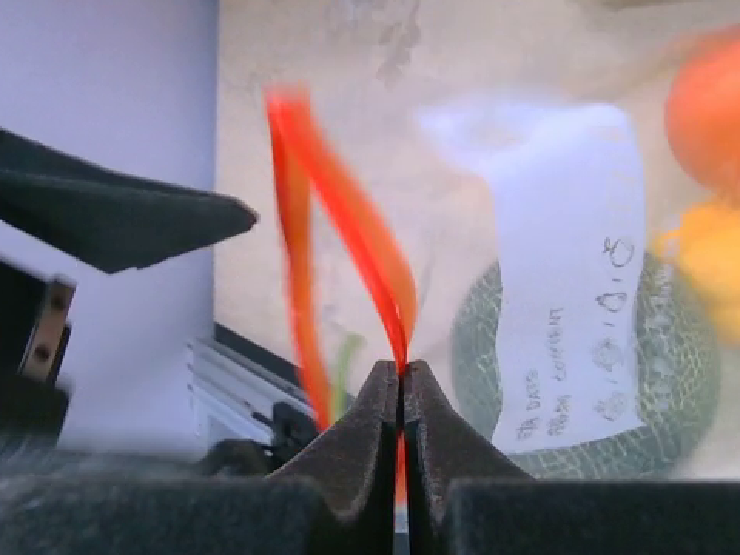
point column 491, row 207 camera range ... 454 mm
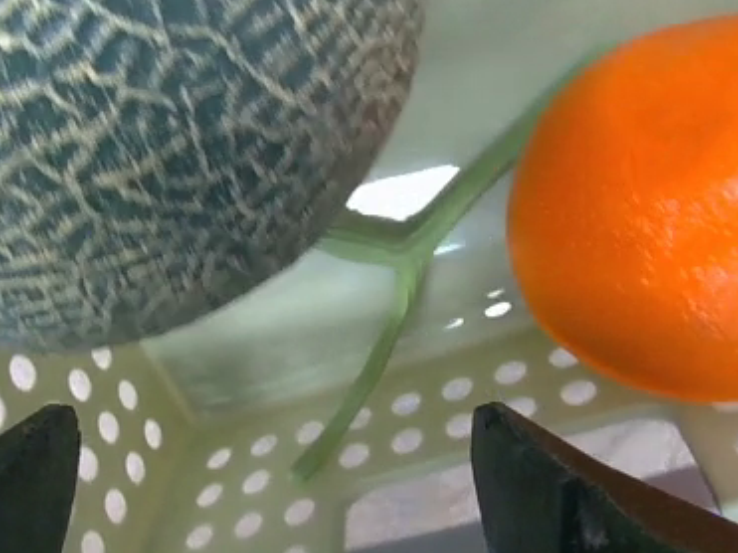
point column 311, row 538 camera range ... 185 mm
